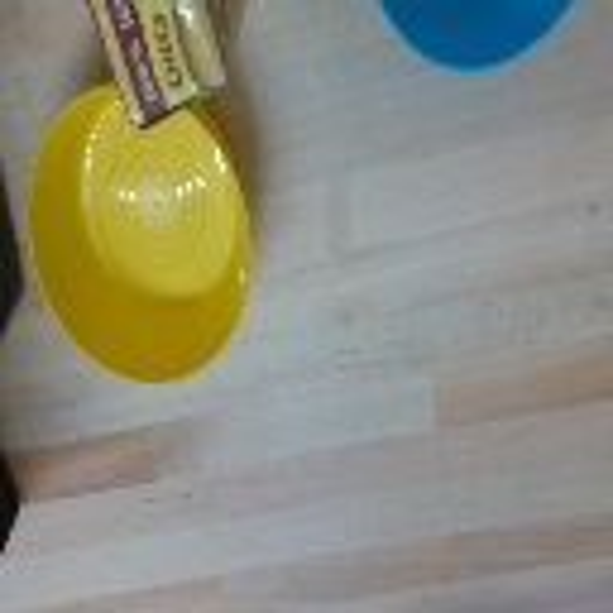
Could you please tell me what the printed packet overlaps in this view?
The printed packet overlaps the edge of the yellow bowl.
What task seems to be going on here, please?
Probably sorting items into bowls.
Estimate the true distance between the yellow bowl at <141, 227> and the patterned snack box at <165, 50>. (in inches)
6
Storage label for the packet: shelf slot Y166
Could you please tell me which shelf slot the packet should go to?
The packet should go to shelf slot Y166.
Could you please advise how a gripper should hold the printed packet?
Gently, without crushing it.
